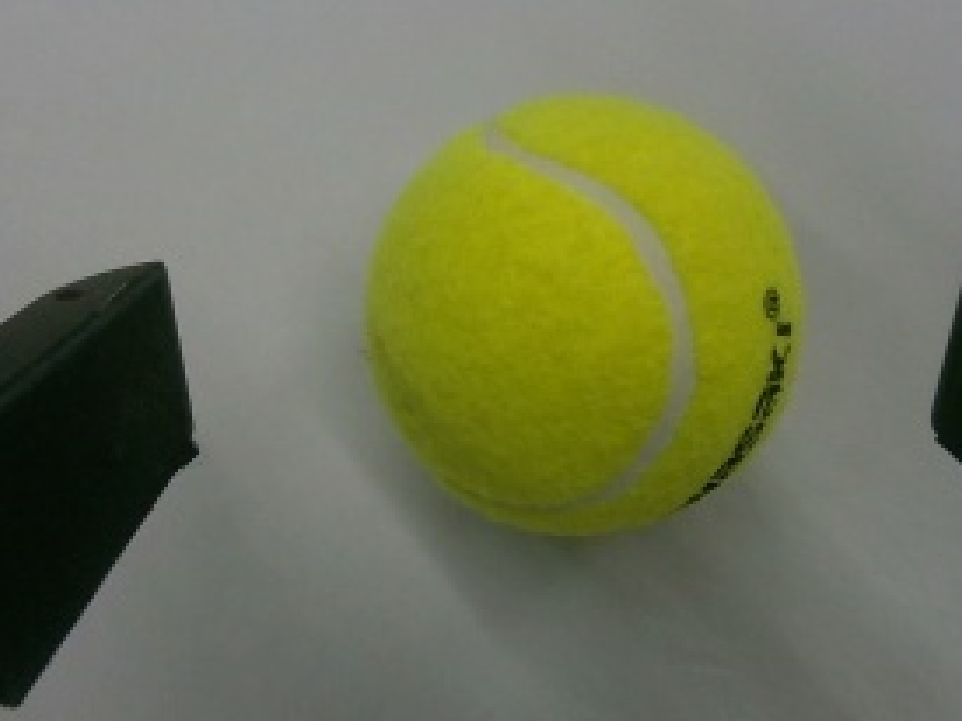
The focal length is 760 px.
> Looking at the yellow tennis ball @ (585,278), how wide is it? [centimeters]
approx. 6.0 centimeters
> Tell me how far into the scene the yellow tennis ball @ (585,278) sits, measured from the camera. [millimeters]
approx. 92 millimeters
